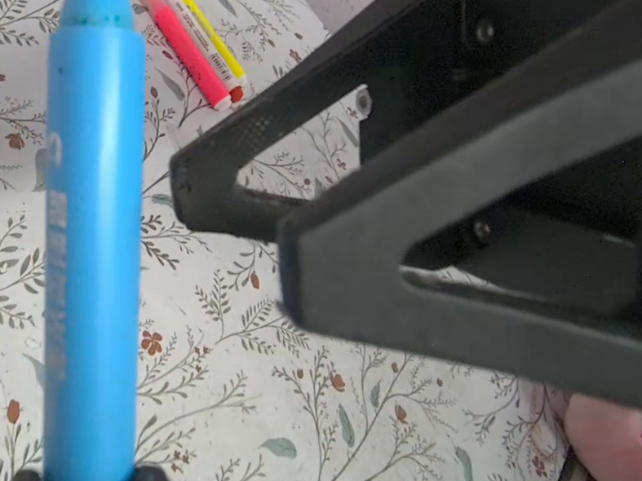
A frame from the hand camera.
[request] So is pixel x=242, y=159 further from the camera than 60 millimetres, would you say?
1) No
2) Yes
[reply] 2
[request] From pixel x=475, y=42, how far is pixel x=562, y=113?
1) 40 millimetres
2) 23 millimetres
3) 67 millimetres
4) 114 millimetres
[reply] 3
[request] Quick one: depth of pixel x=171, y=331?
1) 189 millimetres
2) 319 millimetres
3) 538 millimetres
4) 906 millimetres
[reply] 2
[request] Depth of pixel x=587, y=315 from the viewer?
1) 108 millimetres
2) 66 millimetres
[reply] 1
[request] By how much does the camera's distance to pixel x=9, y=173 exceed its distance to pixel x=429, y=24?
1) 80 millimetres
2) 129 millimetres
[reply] 2
